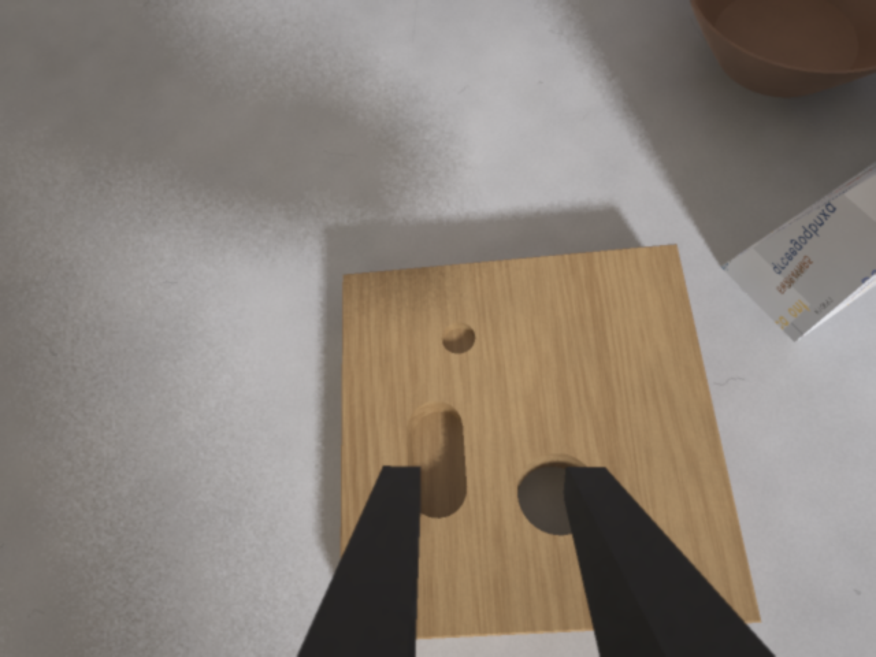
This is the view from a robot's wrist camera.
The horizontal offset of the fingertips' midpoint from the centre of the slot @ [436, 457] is 21 millimeters.
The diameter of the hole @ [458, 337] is 10 millimeters.
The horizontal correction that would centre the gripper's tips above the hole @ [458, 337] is 48 millimeters.
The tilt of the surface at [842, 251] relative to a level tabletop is 90°.
